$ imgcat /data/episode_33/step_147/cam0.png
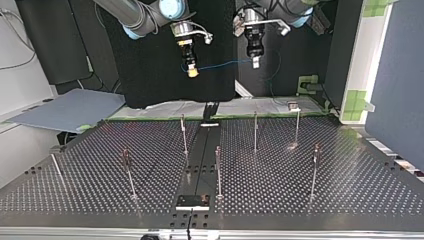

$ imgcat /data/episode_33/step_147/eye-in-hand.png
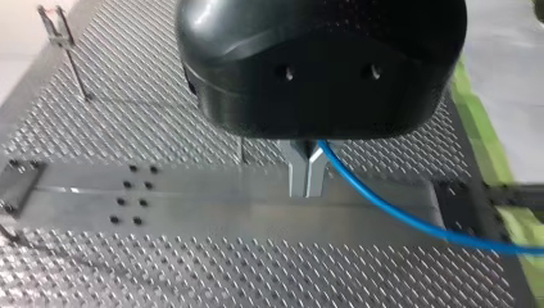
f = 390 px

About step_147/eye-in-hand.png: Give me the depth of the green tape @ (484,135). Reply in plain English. It's about 66.5 cm away.
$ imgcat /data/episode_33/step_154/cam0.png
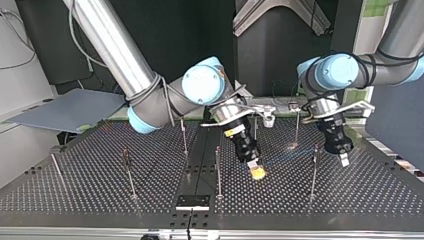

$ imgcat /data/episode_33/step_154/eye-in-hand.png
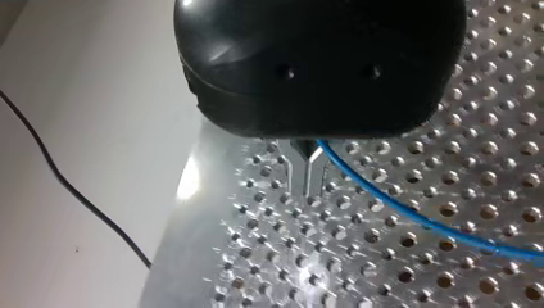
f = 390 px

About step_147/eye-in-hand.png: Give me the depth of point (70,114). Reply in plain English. Depth: 64.8 cm.
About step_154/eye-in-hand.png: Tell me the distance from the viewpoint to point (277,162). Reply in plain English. It's roughly 27.6 cm from the lens.
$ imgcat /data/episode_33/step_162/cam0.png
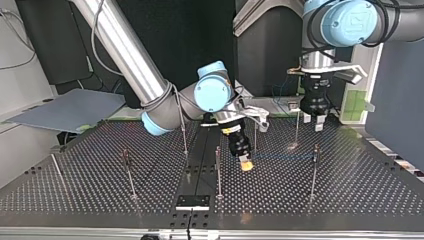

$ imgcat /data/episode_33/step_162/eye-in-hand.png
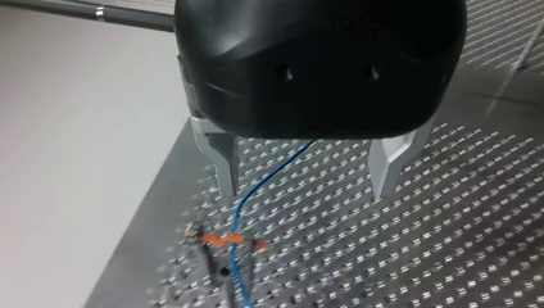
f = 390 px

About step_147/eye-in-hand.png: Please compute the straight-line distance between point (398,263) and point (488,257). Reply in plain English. Roughly 12.4 cm in a straight line.
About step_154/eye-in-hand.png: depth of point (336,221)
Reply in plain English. Its depth is about 23.9 cm.
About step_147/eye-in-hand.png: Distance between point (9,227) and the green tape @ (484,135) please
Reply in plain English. My estimate is 73.1 cm.
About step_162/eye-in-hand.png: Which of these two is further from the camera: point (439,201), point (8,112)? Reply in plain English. Point (8,112), it's more distant.
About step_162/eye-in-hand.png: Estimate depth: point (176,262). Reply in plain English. I'd say 35.5 cm.
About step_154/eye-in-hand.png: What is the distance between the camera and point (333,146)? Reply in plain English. That's 26.5 cm.
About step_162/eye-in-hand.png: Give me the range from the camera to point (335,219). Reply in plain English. I'd estimate 38.4 cm.
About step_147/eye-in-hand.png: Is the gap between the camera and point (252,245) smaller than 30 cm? no
